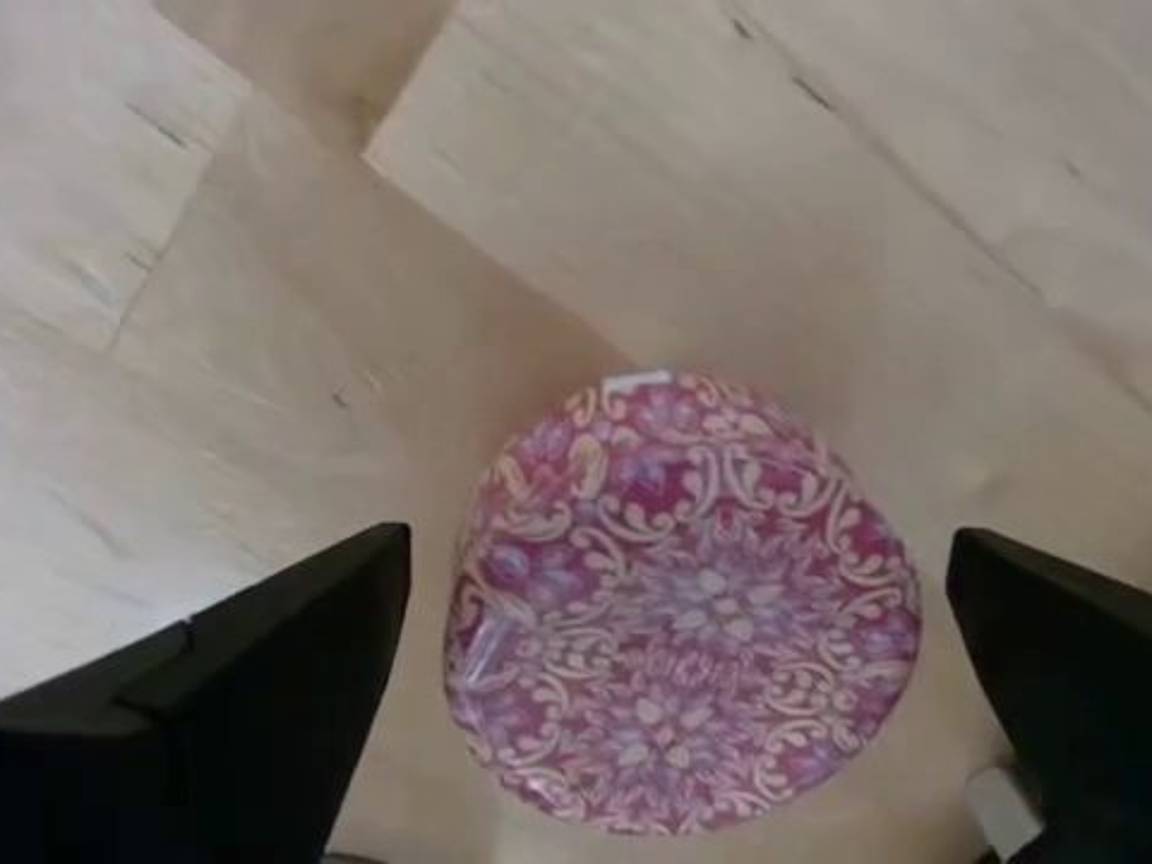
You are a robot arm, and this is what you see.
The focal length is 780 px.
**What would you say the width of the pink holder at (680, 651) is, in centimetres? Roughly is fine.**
6

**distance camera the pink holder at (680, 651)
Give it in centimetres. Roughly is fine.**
10

